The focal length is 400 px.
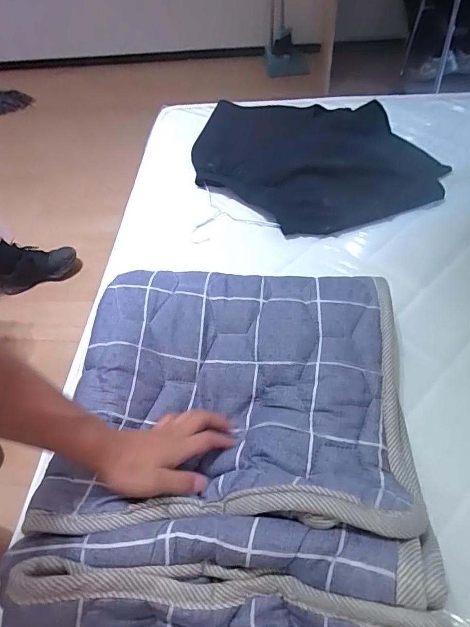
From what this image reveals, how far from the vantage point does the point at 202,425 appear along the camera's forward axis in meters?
0.488

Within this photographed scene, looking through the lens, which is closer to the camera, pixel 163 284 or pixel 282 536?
pixel 282 536

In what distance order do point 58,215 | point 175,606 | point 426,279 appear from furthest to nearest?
point 58,215
point 426,279
point 175,606

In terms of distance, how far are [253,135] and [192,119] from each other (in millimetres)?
185

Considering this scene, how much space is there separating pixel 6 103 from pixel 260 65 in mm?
1440

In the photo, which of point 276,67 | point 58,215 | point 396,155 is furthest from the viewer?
point 276,67

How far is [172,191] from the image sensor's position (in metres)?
1.234

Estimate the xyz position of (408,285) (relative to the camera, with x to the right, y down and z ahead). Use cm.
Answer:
(29.3, -4.7, 67.6)

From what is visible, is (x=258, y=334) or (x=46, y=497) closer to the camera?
(x=46, y=497)

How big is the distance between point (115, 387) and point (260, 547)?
26.2 centimetres

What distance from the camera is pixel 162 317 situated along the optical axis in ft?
1.882

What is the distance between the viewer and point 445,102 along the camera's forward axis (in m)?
0.960

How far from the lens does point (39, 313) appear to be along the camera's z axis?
136.2 centimetres

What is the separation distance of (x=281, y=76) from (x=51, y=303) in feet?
5.491

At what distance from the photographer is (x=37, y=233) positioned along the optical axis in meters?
1.886

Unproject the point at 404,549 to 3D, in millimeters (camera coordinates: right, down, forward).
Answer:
(156, 217, 368)

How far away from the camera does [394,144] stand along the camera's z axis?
876 mm

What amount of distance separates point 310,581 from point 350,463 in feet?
0.437

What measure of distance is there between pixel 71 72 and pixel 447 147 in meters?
2.345

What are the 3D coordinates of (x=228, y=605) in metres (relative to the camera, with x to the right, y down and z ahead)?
(-0.006, 0.287, 0.394)

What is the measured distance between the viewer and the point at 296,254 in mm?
759

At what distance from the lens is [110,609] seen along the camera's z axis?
0.376m
